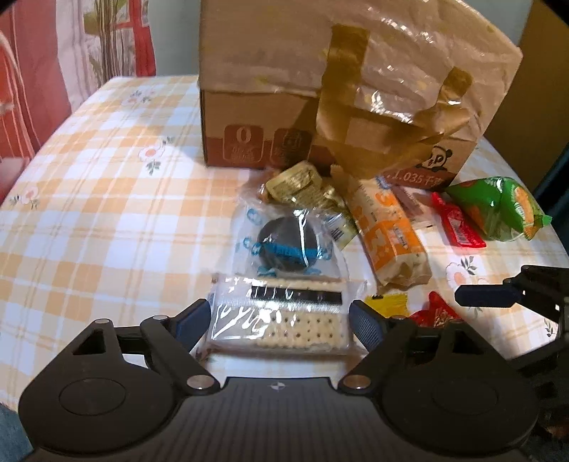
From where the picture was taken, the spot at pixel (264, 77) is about 18 cm away.
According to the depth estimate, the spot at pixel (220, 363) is 15 cm from the camera.
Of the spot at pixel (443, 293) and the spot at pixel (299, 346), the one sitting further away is the spot at pixel (443, 293).
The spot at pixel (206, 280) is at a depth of 19 cm.
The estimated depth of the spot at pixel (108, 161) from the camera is 25 cm.
